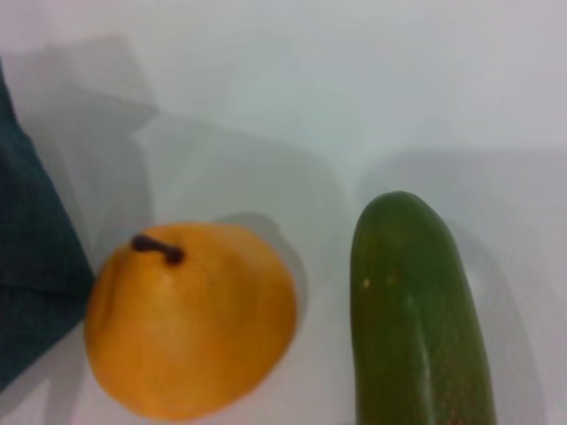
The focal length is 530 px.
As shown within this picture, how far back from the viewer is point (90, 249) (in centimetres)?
23.2

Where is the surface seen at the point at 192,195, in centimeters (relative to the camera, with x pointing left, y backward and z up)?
(4.3, -23.6, 0.8)

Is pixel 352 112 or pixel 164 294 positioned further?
pixel 352 112

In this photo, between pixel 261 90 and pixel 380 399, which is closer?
pixel 380 399

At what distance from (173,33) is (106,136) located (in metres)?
0.062

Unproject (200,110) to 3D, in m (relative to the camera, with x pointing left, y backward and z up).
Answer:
(0.041, -0.250, 0.048)

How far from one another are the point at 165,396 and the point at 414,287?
0.280 ft

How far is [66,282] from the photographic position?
219mm

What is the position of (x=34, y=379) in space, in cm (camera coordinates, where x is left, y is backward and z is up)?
(10.2, -21.7, -6.6)

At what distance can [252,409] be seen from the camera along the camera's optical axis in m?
0.208

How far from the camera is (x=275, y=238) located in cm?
22.8

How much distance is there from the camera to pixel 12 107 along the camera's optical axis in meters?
0.256

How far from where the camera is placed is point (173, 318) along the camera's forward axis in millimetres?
148

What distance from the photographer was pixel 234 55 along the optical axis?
10.15 inches

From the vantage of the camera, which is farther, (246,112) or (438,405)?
(246,112)

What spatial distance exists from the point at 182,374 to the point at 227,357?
14 mm

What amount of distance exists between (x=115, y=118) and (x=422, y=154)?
141 mm

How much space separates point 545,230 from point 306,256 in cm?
9.8

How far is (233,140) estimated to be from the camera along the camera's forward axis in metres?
0.244

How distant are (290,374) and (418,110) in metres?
0.128

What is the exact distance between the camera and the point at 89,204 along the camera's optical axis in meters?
0.239
